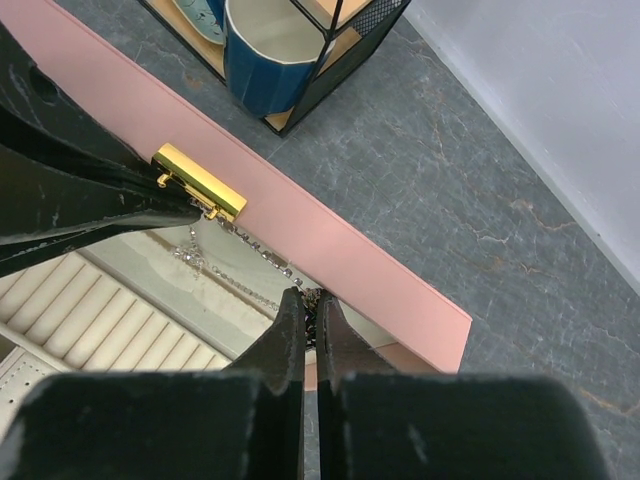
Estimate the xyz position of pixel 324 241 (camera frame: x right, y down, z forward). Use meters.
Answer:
(0.002, 0.000, 0.138)

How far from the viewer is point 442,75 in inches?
18.91

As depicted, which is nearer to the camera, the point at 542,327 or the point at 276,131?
the point at 276,131

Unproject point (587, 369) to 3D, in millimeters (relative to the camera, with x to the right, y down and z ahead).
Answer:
(330, 157, 473)

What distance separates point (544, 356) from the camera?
45.7cm

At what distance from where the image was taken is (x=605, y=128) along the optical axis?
439 millimetres

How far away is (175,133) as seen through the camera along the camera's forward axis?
0.421ft

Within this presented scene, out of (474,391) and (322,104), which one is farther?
(322,104)

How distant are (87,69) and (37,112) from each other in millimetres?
47

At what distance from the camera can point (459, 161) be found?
18.36 inches

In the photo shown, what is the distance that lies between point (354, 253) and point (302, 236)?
2.0 centimetres

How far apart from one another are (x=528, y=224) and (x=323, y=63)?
13.28 inches

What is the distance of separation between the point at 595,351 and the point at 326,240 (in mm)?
504

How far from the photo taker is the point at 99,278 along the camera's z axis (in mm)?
268

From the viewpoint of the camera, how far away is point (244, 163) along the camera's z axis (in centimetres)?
13.4

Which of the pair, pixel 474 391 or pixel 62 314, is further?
pixel 62 314

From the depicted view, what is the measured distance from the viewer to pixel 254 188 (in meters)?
0.133

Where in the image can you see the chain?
[255,250]
